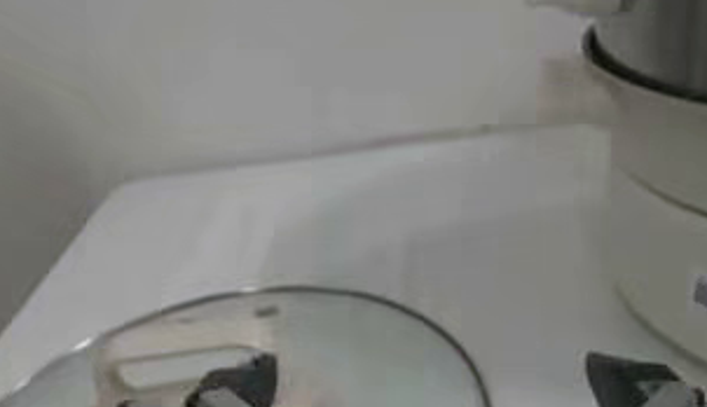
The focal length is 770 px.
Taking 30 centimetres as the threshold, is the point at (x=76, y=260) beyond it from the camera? Yes.
